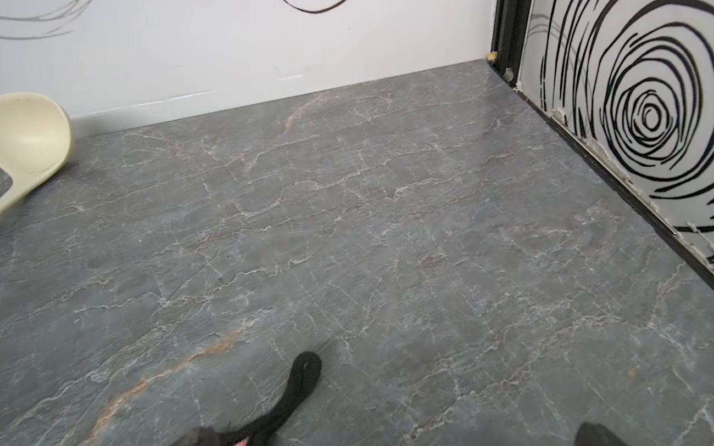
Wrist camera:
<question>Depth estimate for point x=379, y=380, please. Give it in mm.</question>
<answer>Roughly 191 mm.</answer>
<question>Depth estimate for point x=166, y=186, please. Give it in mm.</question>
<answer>Roughly 334 mm.</answer>
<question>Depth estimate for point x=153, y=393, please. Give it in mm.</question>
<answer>Roughly 208 mm.</answer>
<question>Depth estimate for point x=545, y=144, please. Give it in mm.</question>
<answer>Roughly 302 mm.</answer>
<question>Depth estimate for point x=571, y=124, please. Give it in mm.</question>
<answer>Roughly 381 mm.</answer>
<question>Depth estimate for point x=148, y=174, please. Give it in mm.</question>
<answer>Roughly 350 mm.</answer>
